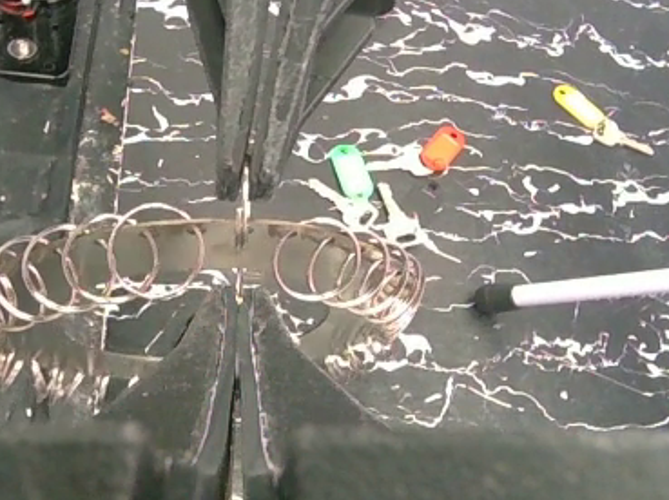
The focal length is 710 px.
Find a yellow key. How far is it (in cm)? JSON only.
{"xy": [566, 95], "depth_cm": 59.7}
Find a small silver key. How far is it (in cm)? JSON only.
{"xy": [606, 131], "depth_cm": 58.3}
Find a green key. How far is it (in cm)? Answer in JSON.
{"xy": [358, 185], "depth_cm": 50.4}
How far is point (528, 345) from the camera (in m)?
0.463
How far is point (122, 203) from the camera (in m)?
0.468
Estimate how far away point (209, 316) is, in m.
0.125
